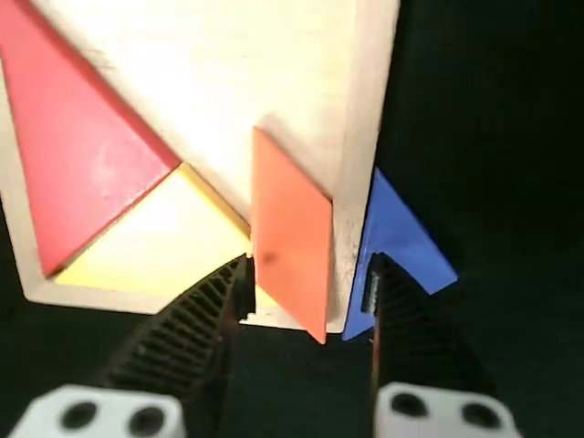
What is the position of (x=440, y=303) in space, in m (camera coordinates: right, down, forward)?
(0.056, 0.033, 0.152)

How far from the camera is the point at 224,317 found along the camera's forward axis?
0.102m

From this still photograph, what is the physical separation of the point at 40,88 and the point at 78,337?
9.9 centimetres

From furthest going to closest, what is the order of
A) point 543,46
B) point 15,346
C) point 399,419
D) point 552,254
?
1. point 15,346
2. point 552,254
3. point 543,46
4. point 399,419

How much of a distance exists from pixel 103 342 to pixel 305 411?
89 millimetres

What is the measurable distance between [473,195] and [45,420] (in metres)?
0.125

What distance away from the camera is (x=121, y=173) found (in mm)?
133

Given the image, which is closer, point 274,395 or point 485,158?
point 485,158

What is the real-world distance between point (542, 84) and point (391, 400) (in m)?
0.098

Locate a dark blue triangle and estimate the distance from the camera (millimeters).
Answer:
[401, 242], 137 millimeters

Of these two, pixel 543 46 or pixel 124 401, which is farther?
pixel 543 46

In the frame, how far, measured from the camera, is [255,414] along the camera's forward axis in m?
0.182

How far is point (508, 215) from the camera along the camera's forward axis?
0.442 feet

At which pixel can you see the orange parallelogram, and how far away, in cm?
[292,237], 13.6 cm

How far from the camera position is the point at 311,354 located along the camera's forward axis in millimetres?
165

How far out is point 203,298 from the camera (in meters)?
0.106

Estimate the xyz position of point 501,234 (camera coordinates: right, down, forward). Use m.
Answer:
(0.071, 0.007, 0.138)

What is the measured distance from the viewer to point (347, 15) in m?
0.112

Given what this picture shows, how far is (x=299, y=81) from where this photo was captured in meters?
0.120

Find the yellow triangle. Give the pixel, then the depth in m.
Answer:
(155,242), 0.143 m
